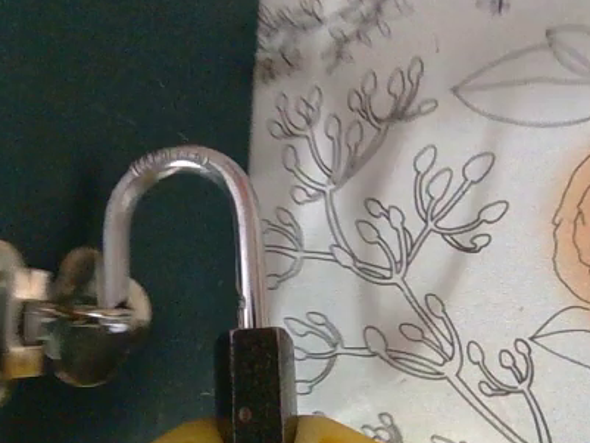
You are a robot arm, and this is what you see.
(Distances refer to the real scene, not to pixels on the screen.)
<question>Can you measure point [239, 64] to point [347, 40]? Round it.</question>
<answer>1 in</answer>
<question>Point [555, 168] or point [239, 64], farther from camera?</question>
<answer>point [239, 64]</answer>
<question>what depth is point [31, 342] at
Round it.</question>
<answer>3 in</answer>
